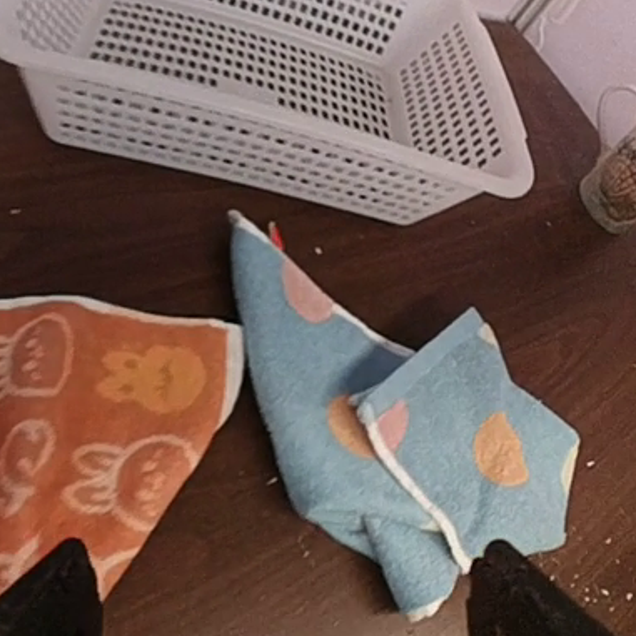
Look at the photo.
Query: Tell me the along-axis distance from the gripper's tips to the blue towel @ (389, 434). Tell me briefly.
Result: I'd say 17.7 centimeters.
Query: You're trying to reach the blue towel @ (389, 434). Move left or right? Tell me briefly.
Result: right
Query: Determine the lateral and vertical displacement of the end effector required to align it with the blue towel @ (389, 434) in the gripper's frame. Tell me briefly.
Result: It's 5.8 centimeters right and 11.4 centimeters down.
